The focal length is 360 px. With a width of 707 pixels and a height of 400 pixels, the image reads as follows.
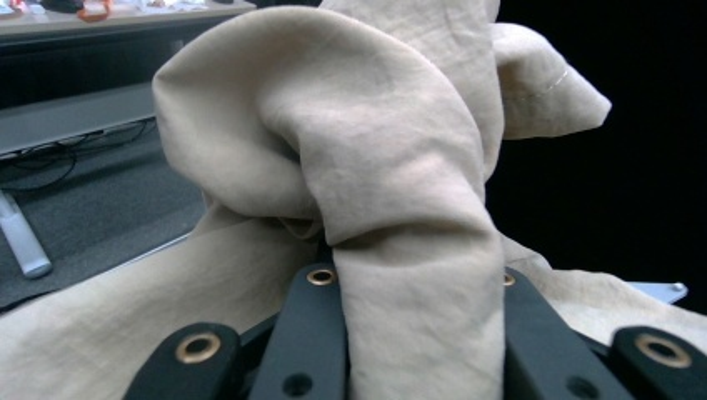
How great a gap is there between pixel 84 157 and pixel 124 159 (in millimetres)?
171

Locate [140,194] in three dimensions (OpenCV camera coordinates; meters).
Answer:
(-0.869, -0.021, 1.479)

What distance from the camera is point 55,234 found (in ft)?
4.16

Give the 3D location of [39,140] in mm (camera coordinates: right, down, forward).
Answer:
(-1169, -219, 1339)

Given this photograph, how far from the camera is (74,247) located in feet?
4.05

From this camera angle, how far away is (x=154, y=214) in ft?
4.60

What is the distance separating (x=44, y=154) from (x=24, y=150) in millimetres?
222

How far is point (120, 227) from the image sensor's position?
1.33 metres

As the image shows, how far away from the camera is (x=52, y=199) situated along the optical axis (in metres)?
1.40

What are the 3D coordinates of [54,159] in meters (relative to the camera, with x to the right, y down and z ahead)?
(-1.310, -0.177, 1.575)

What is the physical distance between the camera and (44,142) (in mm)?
1352

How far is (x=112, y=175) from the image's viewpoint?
154.0 cm

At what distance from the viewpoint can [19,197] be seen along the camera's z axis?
1381 mm

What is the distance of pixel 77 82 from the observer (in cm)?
133.8
